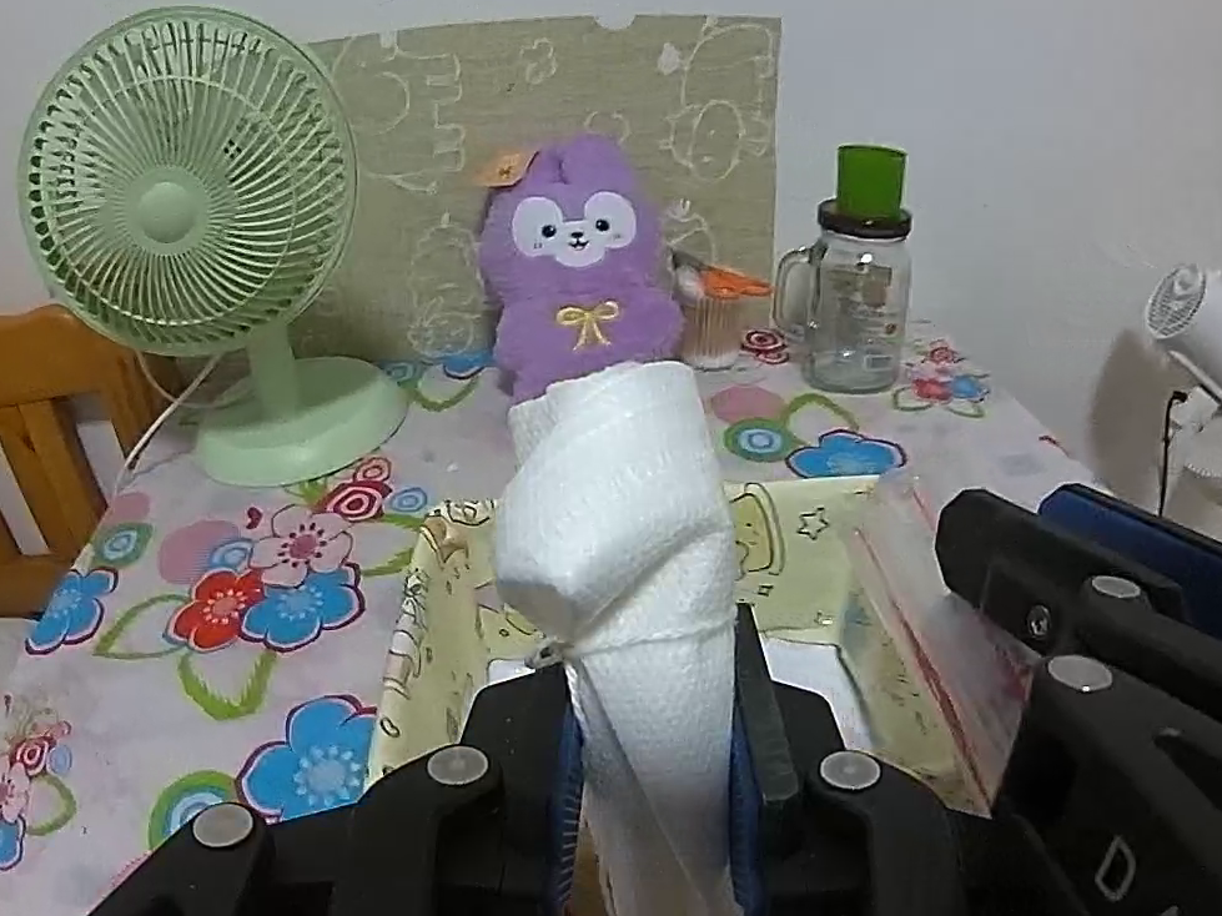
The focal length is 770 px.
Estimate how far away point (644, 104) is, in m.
0.594
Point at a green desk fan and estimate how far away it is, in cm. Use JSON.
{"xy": [186, 171], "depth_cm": 34.4}
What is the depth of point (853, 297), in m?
0.552
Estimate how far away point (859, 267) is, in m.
0.541
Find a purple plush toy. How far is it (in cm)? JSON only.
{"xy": [568, 245], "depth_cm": 54.1}
